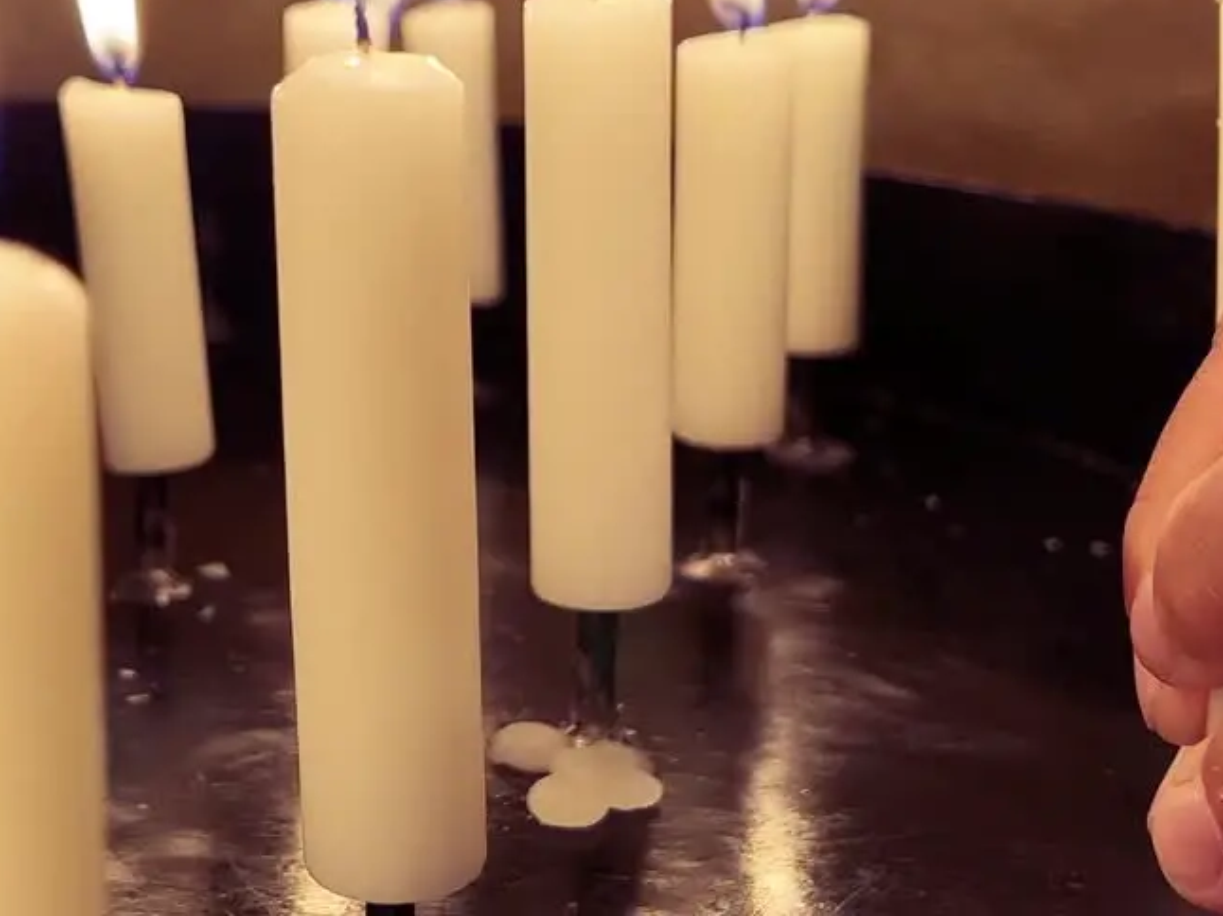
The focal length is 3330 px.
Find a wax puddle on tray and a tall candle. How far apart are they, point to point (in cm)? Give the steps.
Wax puddle on tray: at (576, 775), depth ≈ 42.4 cm
Tall candle: at (379, 447), depth ≈ 35.3 cm
Difference across the image ≈ 5.1 cm
Depth difference = 42.4 − 35.3 = 7.1 cm
Total distance = √(difference across the image² + depth difference²) = √(5.1² + 7.1²) = 8.7 cm
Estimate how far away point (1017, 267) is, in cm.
56.4
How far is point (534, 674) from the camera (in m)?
0.459
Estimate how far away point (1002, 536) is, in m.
0.512
